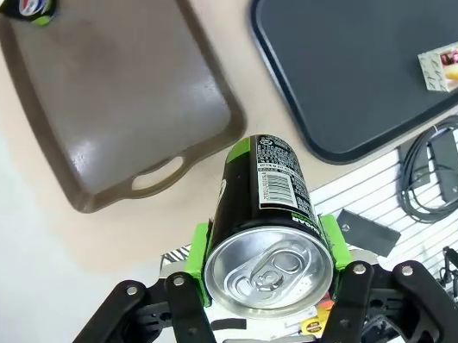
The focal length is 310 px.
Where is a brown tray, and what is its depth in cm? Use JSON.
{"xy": [124, 92], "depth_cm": 39.5}
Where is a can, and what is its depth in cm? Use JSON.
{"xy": [268, 267], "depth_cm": 12.5}
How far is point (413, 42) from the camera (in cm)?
37.4
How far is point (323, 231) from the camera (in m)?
0.142
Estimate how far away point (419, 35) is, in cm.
37.1
